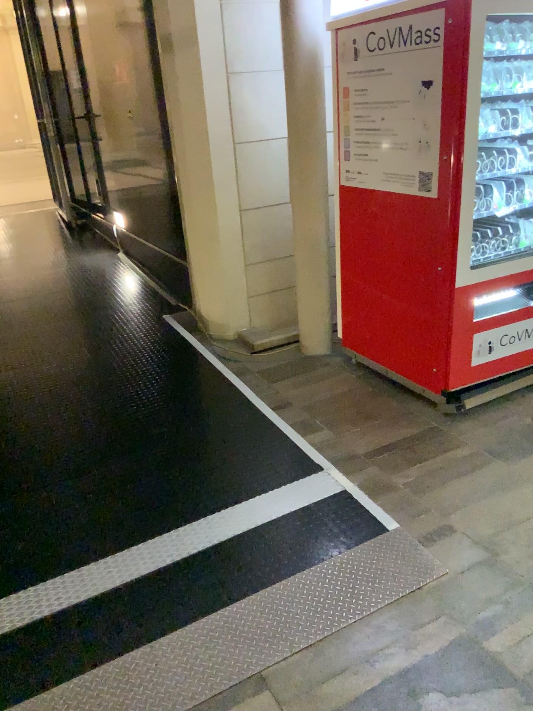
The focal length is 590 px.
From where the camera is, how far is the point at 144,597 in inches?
76.7

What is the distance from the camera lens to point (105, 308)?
423 cm

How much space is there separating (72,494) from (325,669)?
50.1 inches

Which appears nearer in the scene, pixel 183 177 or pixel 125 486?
pixel 125 486

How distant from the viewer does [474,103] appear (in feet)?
7.90

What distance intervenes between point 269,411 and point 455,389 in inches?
36.5

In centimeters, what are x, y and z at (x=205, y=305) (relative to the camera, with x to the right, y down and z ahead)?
(-42, -29, 409)

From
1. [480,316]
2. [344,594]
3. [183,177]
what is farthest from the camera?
[183,177]

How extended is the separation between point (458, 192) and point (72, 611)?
86.1 inches

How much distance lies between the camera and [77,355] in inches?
141

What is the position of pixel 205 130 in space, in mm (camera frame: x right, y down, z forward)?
(-363, -1315, 3568)

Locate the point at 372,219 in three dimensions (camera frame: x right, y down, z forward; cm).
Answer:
(56, -67, 308)

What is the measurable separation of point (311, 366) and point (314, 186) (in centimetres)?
106

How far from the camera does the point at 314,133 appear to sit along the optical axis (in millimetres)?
3229

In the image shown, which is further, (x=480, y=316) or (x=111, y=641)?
(x=480, y=316)

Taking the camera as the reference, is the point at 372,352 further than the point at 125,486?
Yes

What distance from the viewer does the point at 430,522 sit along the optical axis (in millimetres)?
2209

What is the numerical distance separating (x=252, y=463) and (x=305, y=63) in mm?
2133

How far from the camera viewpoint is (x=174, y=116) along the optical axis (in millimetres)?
3652

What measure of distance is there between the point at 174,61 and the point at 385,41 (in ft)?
4.59

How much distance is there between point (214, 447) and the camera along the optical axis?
271 cm

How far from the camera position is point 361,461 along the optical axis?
2619 mm

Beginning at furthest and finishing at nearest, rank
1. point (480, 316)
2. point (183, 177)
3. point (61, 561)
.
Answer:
1. point (183, 177)
2. point (480, 316)
3. point (61, 561)
